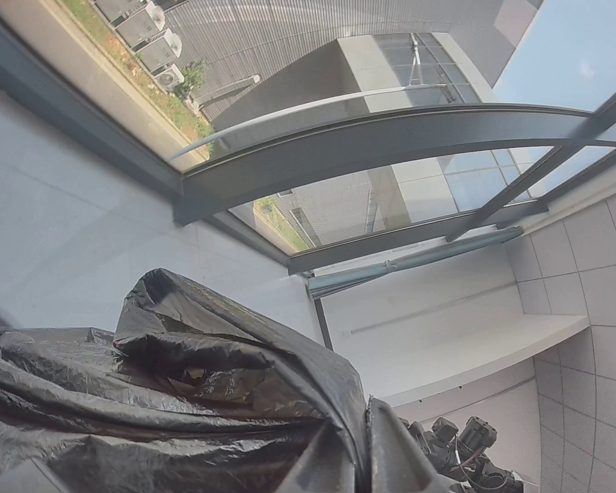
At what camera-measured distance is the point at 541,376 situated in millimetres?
2011

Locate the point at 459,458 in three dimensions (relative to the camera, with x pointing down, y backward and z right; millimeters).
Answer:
(352, -248, 238)

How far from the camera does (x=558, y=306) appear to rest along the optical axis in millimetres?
1703

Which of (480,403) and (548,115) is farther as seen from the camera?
(480,403)

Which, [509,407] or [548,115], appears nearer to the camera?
[548,115]

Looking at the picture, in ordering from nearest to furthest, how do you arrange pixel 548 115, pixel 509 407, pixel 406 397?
pixel 548 115
pixel 406 397
pixel 509 407

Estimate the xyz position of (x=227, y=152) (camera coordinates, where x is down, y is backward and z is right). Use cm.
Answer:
(-32.3, -80.6, -28.0)

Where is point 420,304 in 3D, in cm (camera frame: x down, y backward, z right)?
(73.4, -278.8, 143.9)

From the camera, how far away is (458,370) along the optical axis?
1.531 meters

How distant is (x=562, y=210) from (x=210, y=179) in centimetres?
287.4

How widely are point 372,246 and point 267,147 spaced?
1516 millimetres

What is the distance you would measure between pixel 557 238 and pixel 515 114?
82.73 inches

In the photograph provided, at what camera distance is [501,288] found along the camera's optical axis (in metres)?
2.549

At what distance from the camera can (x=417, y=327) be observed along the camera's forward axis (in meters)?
2.722

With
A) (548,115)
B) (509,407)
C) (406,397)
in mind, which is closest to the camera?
(548,115)

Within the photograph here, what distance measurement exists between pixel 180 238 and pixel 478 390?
12.001 feet

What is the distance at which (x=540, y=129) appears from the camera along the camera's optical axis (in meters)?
0.650

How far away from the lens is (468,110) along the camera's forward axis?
71.2cm

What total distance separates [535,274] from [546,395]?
184.6cm

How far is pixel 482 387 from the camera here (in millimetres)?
2302

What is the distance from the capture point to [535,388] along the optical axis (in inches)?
82.46

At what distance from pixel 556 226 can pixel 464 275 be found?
4.384 feet

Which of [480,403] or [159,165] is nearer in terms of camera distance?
[159,165]
